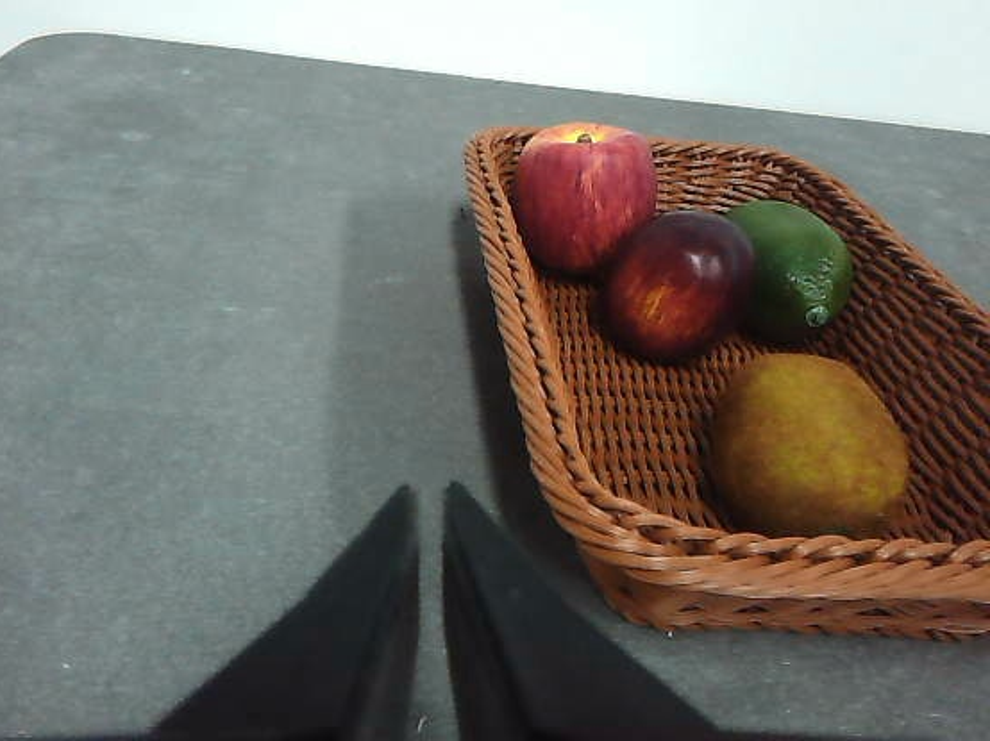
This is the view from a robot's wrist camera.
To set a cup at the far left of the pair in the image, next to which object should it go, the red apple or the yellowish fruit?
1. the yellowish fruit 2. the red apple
2
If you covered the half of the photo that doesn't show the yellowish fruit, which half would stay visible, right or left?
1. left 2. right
2
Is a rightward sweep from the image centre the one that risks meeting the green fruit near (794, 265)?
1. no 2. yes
2
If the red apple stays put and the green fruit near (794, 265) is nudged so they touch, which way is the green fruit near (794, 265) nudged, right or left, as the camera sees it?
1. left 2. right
1
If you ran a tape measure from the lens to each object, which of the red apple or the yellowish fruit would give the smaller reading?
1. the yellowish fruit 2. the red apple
1
